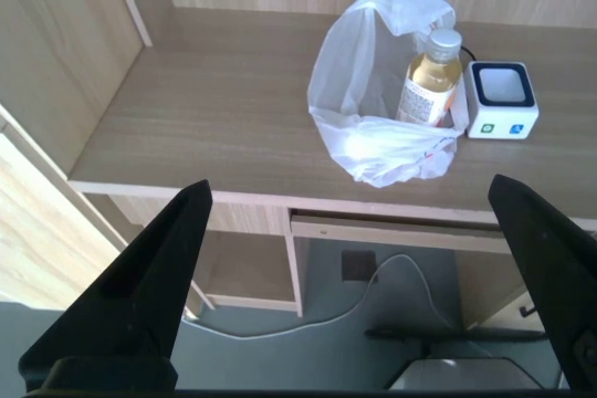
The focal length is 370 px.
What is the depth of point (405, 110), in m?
0.499
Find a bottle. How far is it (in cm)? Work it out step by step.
Pixel: (433, 72)
Endpoints: (408, 69), (456, 85)
Size in the image = sqrt((456 - 408)^2 + (85 - 69)^2) = 51 px
Actual size ≈ 6.2 cm
Distance = focal length * actual size / size in the image = 370 * 6.2 / 51 = 45.0 cm
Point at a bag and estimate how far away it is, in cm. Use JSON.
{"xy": [389, 150], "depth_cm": 47.0}
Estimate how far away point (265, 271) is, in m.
1.073
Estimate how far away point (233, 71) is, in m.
0.658
